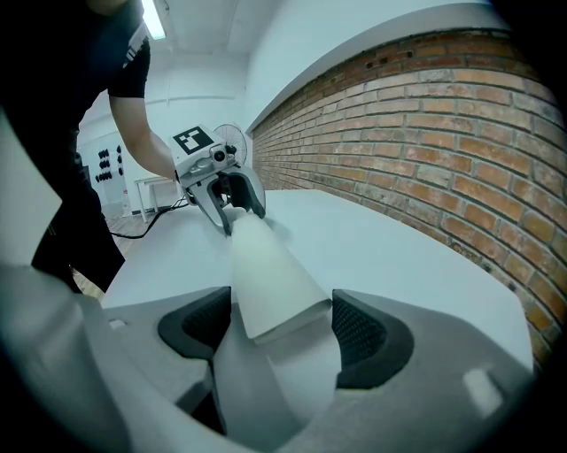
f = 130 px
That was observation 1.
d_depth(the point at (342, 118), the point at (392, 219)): 8 inches
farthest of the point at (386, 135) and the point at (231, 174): the point at (386, 135)
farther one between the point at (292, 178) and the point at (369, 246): the point at (292, 178)
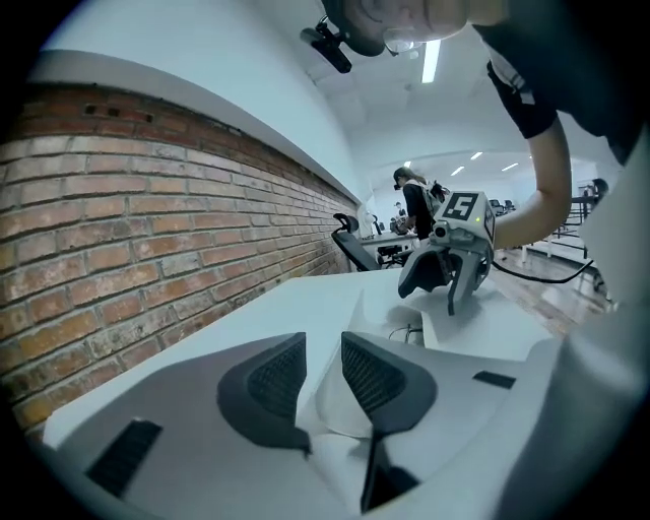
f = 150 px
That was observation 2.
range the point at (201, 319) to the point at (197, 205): 15 inches
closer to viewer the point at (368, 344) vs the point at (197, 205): the point at (368, 344)
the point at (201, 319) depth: 15 inches
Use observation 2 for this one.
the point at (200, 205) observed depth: 17 inches
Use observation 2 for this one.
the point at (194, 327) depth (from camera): 14 inches
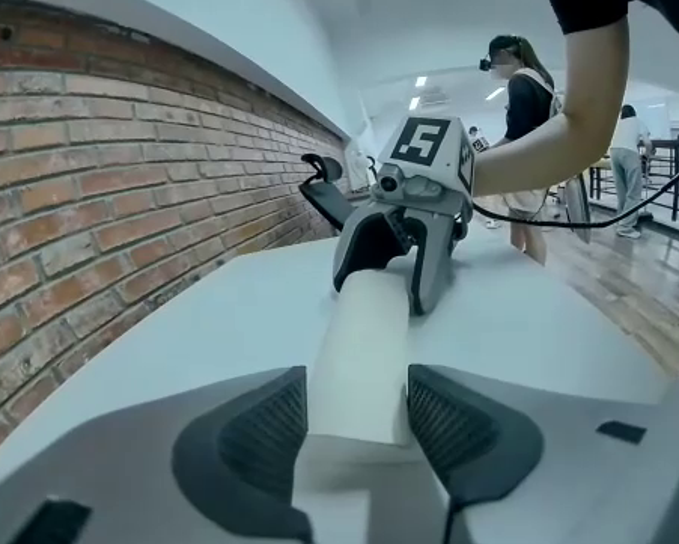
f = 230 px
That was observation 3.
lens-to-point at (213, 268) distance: 26 inches
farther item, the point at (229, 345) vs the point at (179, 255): the point at (179, 255)
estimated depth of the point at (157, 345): 10 inches
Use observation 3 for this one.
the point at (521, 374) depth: 4 inches
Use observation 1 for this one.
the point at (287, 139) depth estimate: 43 inches
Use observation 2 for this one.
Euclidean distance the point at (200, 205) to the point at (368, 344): 25 inches
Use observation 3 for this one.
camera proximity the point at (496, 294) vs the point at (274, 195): the point at (496, 294)
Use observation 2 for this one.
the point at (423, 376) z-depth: 2 inches
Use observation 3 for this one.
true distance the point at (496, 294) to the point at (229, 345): 11 inches
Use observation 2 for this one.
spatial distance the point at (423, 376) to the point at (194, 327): 21 inches
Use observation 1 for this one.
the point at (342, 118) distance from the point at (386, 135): 11 inches
